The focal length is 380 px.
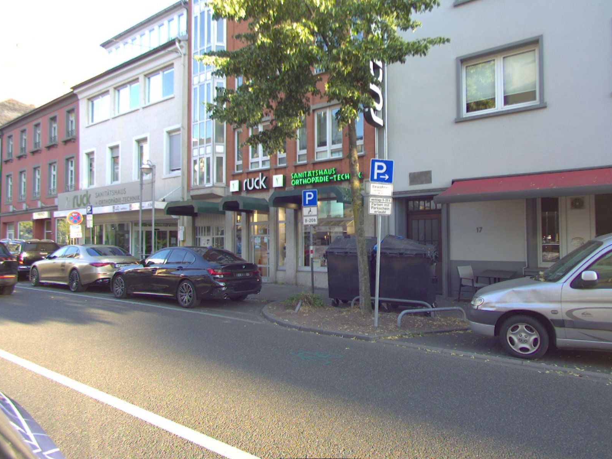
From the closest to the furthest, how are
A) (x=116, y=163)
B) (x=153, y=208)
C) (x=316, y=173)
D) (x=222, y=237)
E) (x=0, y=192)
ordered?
(x=316, y=173)
(x=153, y=208)
(x=222, y=237)
(x=116, y=163)
(x=0, y=192)

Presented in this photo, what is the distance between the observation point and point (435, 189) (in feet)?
32.4

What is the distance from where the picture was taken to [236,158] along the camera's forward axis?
48.6ft

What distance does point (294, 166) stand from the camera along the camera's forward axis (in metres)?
13.0

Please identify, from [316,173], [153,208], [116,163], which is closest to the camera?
[316,173]

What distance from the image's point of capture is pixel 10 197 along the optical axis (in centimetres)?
2870

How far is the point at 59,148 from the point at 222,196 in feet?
49.0

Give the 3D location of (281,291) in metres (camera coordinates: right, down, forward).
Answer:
(-0.74, 1.86, 11.78)

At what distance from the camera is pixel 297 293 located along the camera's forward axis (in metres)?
11.4

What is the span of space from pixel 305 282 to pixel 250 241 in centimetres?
292

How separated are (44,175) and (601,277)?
2885 centimetres

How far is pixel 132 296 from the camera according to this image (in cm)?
1084

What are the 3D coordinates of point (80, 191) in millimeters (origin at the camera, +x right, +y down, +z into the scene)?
(-12546, -2062, 21853)

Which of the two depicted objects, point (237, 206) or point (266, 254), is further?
point (266, 254)

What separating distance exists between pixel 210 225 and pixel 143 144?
21.3ft

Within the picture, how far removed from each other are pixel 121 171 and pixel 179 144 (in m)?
4.36

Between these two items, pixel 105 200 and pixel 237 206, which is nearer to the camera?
pixel 237 206

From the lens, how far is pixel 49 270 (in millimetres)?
13400

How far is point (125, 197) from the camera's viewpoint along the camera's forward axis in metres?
16.9

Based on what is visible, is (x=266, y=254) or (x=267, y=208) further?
(x=266, y=254)

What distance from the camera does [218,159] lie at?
1577 cm

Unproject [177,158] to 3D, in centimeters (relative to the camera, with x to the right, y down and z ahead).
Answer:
(-570, -307, 1724)

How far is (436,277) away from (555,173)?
3.68 meters
